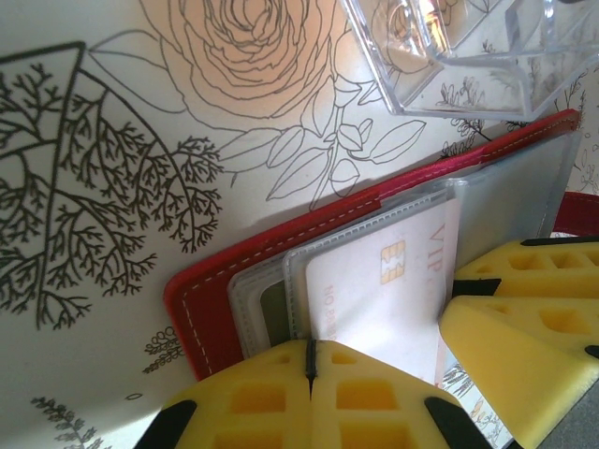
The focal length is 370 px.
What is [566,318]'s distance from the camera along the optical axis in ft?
0.321

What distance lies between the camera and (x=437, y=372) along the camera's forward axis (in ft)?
0.462

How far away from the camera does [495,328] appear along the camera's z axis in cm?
10.0

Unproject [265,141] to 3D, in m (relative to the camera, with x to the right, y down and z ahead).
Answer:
(-0.008, -0.017, 0.074)

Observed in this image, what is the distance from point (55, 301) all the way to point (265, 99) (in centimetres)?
5.3

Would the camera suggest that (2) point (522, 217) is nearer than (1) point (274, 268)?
No

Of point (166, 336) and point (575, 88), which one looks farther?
point (575, 88)

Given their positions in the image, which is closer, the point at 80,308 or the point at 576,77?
the point at 80,308

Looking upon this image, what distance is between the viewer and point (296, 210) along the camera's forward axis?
0.086m

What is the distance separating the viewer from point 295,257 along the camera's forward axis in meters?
0.084

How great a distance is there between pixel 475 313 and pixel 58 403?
4.11 inches

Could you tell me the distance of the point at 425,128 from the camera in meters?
0.100

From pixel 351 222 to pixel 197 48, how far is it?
5.3cm

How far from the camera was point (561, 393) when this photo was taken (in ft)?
0.286

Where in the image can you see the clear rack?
(468,89)

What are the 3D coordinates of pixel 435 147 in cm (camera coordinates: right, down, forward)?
(3.9, -2.3, 10.6)

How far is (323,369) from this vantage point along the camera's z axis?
73mm

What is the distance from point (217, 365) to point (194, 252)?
0.030 meters
